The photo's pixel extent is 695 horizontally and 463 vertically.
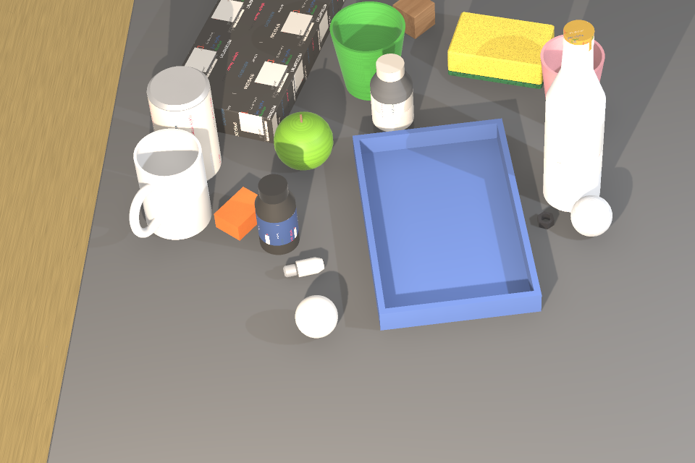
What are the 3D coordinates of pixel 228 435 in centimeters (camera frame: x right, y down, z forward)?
(-11.5, 19.6, 184.6)

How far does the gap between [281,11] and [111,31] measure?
4.758ft

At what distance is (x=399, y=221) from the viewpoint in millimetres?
2010

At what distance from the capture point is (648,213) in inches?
78.77

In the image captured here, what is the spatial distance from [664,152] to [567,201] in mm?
137

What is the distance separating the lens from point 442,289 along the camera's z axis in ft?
6.382

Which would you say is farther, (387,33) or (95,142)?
(95,142)

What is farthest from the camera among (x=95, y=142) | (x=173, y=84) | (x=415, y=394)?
(x=95, y=142)

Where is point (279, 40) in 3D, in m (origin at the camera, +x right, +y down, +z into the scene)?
(-0.076, -0.214, 2.149)

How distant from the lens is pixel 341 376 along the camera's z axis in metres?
1.884

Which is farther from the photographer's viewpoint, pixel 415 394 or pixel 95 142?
pixel 95 142

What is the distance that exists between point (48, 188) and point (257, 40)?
1252 millimetres

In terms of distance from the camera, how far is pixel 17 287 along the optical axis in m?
3.179

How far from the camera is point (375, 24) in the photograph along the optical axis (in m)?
2.131

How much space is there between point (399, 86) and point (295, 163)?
13.7 centimetres

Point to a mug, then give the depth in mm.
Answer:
(170,186), 1951 mm

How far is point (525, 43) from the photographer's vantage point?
83.74 inches

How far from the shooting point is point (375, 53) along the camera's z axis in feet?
6.772

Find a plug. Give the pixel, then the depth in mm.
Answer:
(304,268), 1959 mm
